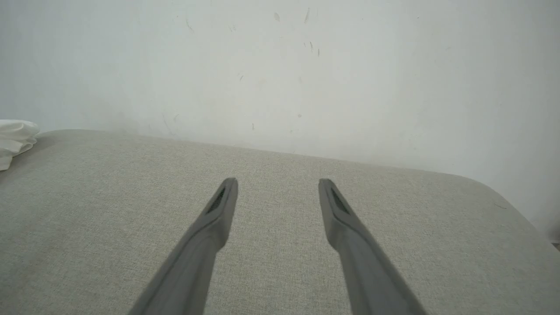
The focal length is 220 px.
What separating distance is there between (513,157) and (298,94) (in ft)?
2.030

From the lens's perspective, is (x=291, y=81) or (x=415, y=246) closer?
(x=415, y=246)

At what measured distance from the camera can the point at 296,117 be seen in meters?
0.580

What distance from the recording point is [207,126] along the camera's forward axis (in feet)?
2.068

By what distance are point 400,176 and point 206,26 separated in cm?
53.8

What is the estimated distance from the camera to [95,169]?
1.181 feet

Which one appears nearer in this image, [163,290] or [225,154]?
[163,290]

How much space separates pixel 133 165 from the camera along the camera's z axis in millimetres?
379

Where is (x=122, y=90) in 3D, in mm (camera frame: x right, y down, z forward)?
(-447, -190, 601)

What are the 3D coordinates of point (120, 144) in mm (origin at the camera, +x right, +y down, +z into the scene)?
(-343, -28, 457)

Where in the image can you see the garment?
[15, 135]

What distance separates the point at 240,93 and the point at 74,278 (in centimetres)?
47.0

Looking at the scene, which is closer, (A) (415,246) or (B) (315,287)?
(B) (315,287)

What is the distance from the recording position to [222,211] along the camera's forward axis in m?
0.089

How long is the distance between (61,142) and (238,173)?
0.412 meters

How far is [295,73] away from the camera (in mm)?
516

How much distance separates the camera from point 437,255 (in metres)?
0.274

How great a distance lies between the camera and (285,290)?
0.220 metres
